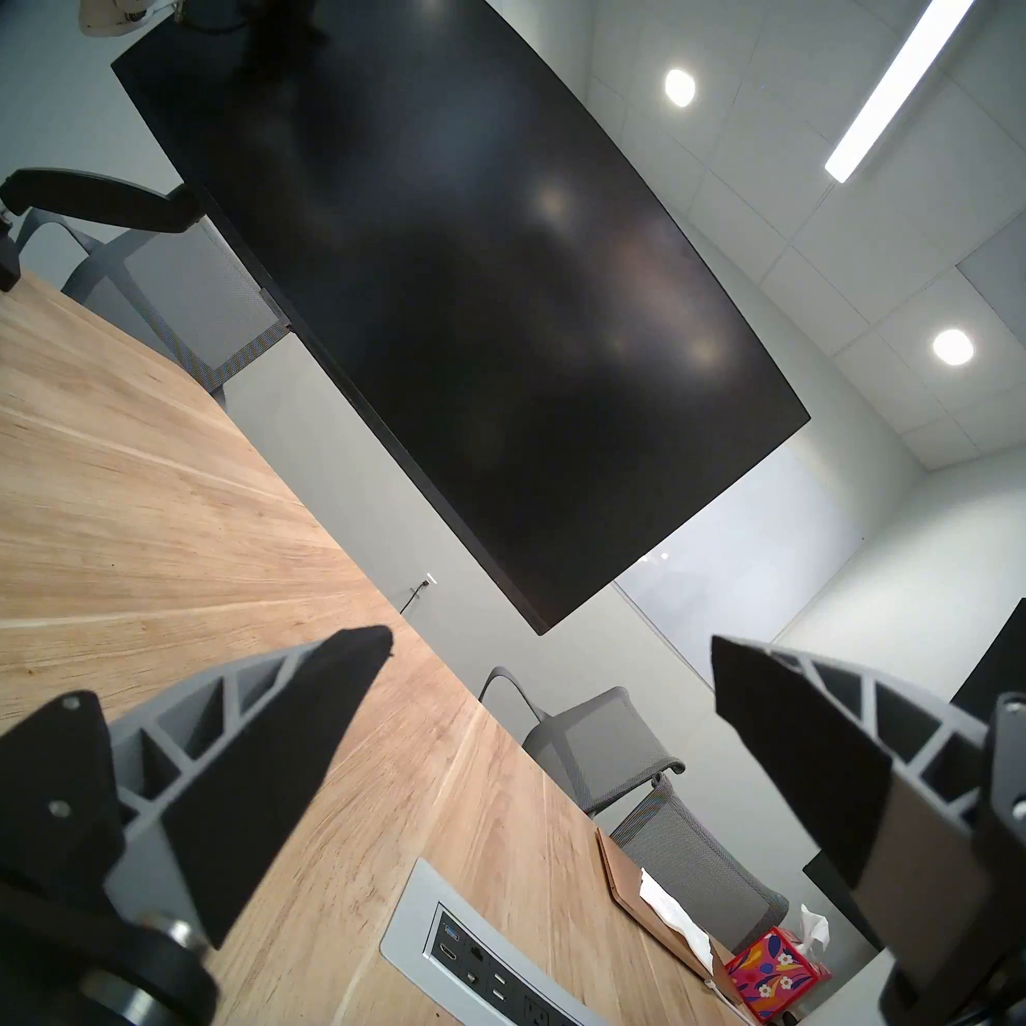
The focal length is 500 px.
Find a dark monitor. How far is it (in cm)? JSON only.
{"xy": [451, 233], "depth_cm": 37.9}
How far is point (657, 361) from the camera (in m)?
0.36
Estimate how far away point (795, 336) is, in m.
2.82
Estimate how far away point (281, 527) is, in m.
0.68
